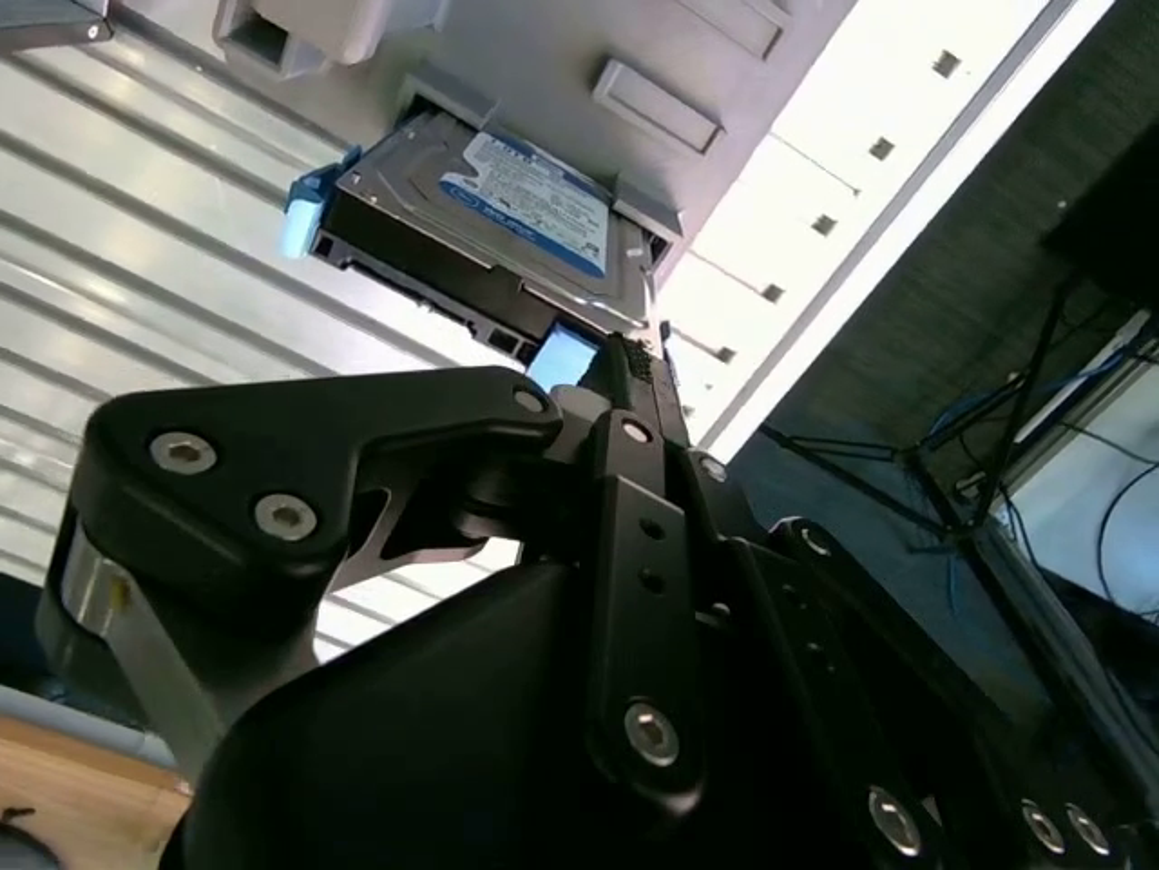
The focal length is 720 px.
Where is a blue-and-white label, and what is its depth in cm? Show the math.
Location: (526, 191)
Opposite edges: (463, 156), (607, 238)
Size in the image = √((607 − 463)² + (238 − 156)²) = 166 px
Actual size ≈ 5.8 cm
Depth = focal length × actual size / size in the image = 720 × 5.8 / 166 = 25.2 cm
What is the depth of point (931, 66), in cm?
30.0
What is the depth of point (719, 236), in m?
0.342
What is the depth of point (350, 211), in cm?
18.6
